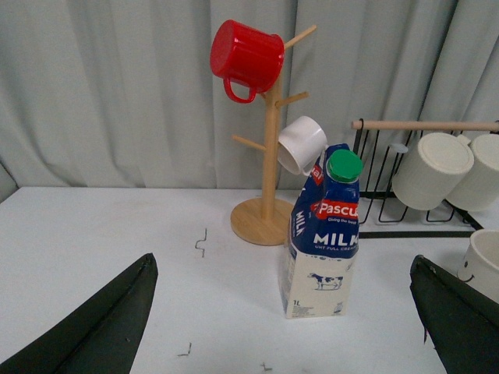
**Question:** Of the red mug located at <246, 58> or the green cap located at <345, 167>, which would a right-moving sweep hit last?
**Answer:** the green cap

**Question:** If the photo is cropped starting at the lower edge, would the red mug located at <246, 58> be removed before the small white mug located at <479, 270>?
**Answer:** no

**Question:** With +z pointing forward from the camera, does the wooden mug tree have the greater z coordinate compared with the green cap located at <345, 167>?
**Answer:** yes

**Question:** Stretching a string straight from the camera to each, which of the green cap located at <345, 167> or the wooden mug tree needs more string?
**Answer:** the wooden mug tree

**Question:** If the picture were reflected across its vertical centre line, is the small white mug located at <479, 270> then to the left or right of the red mug located at <246, 58>?
**Answer:** left

**Question:** Zoomed in at the bottom of this image and scrolling up, which of the small white mug located at <479, 270> or the red mug located at <246, 58> comes into view first?
**Answer:** the small white mug

